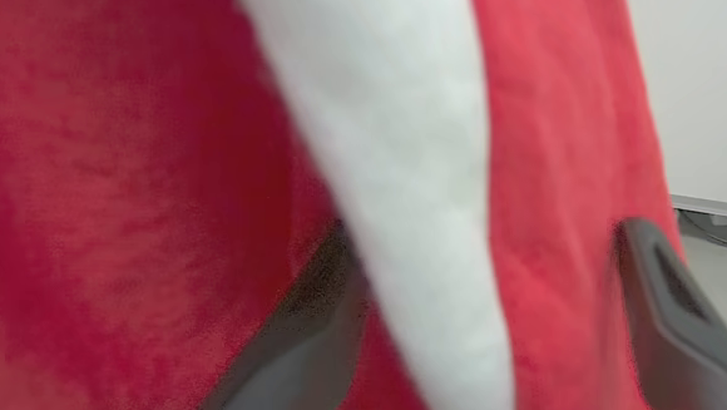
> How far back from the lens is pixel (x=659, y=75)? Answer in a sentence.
The z-distance from the camera to pixel (x=659, y=75) is 59 cm.
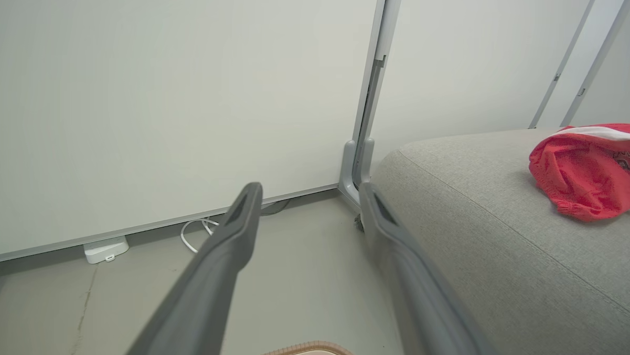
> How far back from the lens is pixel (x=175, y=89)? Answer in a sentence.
The z-distance from the camera to pixel (x=175, y=89) is 53 cm.
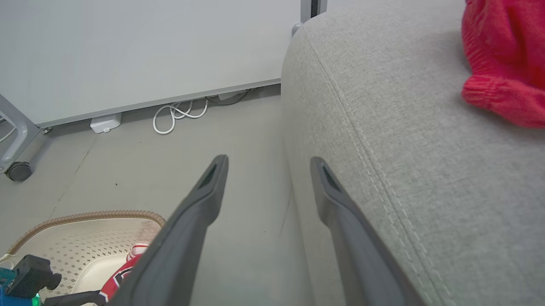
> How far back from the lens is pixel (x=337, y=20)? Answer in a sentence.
The z-distance from the camera to pixel (x=337, y=20) is 28 cm.
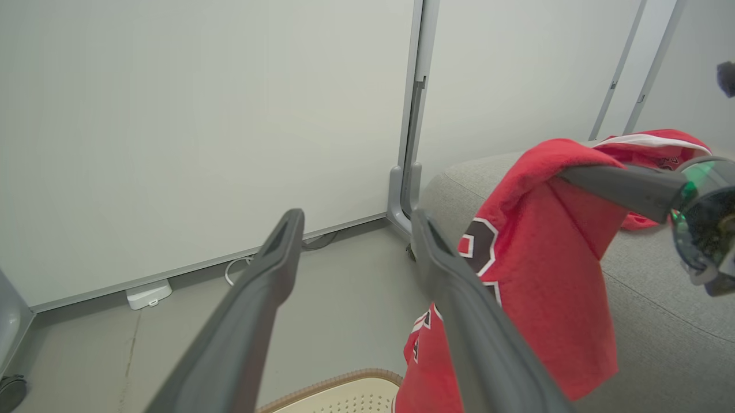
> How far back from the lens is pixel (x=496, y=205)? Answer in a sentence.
The z-distance from the camera to pixel (x=496, y=205) is 18 cm.
